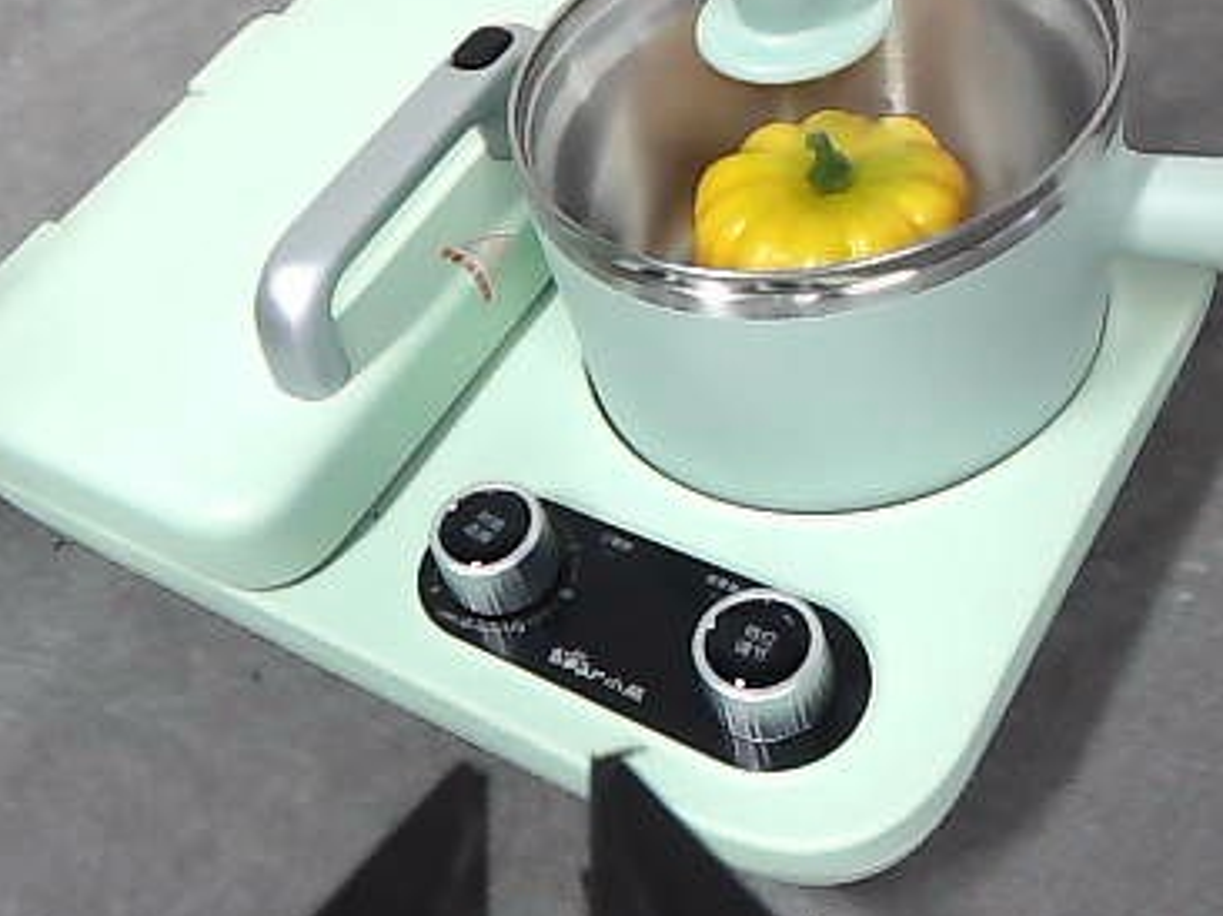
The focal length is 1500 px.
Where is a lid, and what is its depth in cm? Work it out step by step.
Pixel: (813, 75)
Opposite edges: (530, 177), (1120, 18)
Apparent size = sqrt((1120 - 530)^2 + (177 - 18)^2) = 611 px
True size ≈ 15.2 cm
Distance = focal length * true size / apparent size = 1500 * 15.2 / 611 = 37.3 cm
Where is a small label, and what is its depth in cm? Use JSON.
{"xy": [482, 269], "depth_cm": 46.4}
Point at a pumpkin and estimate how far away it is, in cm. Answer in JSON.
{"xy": [827, 188], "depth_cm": 41.5}
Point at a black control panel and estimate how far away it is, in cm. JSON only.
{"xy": [646, 633], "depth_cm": 39.8}
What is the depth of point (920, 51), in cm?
41.8
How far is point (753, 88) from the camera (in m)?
0.440
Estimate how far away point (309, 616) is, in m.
0.435
